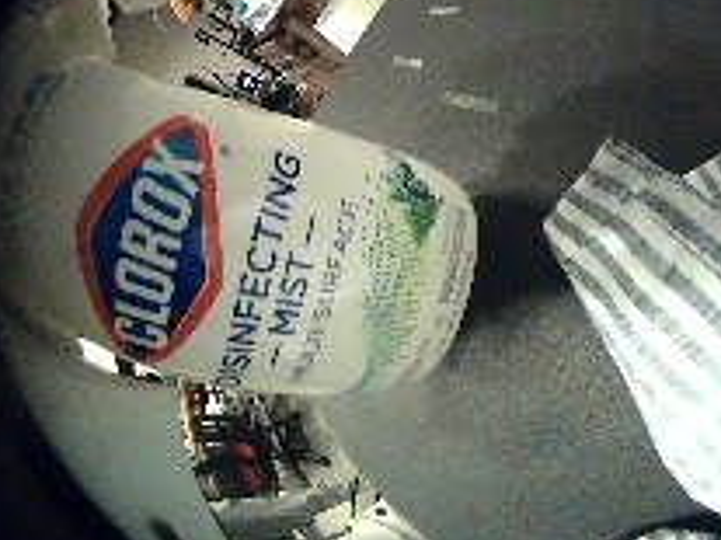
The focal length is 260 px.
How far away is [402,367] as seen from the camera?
0.116m

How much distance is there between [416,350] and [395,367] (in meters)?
0.012

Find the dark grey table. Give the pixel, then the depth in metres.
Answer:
(524, 60), 0.101 metres

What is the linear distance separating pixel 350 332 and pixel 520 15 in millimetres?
220

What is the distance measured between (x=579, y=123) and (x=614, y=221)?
0.074 metres

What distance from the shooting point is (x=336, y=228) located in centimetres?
8.2

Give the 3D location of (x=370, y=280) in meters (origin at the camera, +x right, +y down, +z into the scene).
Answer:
(0.003, 0.004, 0.092)

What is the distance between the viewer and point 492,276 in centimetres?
12.4

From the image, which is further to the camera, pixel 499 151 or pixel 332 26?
pixel 332 26

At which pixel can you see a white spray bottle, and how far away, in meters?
(245,235), 0.070 meters

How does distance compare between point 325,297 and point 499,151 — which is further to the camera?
point 499,151

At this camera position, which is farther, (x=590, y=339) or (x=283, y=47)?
(x=283, y=47)

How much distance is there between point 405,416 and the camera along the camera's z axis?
0.172 metres

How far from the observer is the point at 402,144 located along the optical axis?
181 mm

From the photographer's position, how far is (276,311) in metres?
0.079

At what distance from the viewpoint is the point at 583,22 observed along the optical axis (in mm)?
66

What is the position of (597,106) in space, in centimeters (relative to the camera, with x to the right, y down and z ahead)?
(11.2, -7.4, 7.3)

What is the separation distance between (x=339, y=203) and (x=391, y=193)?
0.021m

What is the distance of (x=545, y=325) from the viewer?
4.07 inches
